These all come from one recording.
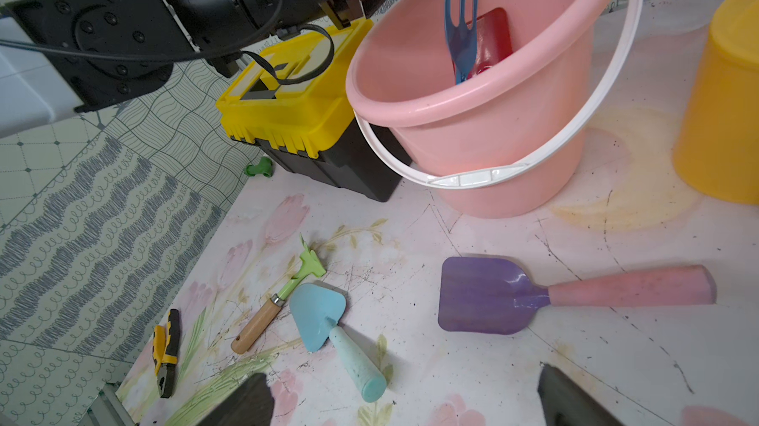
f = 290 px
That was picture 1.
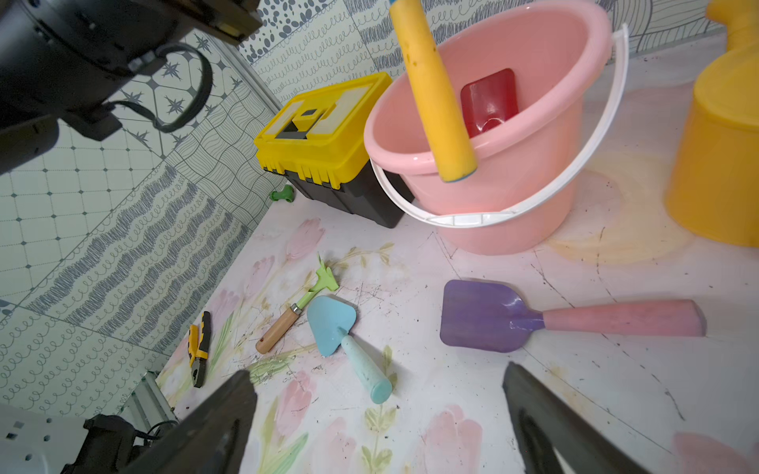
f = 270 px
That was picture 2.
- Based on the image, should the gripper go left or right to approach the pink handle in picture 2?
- right
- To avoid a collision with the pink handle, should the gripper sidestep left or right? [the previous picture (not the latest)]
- left
